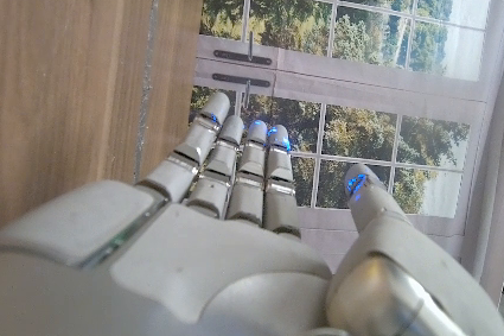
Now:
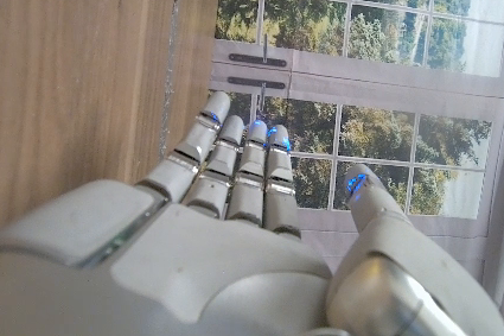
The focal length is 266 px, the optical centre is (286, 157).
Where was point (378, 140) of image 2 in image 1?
[361, 140]
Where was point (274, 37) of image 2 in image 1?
[260, 35]
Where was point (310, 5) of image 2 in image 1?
[295, 4]
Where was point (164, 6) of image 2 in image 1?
[142, 1]
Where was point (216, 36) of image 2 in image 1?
[201, 31]
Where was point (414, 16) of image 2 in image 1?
[397, 19]
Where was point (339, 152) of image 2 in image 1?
[323, 151]
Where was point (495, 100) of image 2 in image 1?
[473, 103]
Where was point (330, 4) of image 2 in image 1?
[316, 4]
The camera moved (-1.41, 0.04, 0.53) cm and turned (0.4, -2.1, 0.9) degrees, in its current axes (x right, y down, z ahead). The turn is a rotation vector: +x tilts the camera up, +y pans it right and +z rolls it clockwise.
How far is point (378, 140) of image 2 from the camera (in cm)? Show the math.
Match in image 1: (361, 140)
Lens distortion: small
Corrected for the turn = (361, 140) rotated by (-0.4, 2.1, -0.9) degrees = (371, 140)
Shift in x = 371 - 378 = -7 px, too small to triangulate
Estimated depth ~ 63.2 cm
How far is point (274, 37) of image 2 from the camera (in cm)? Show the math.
Match in image 1: (260, 35)
Lens distortion: small, but non-square pixels can throw off triangulation
Estimated depth ~ 58.3 cm
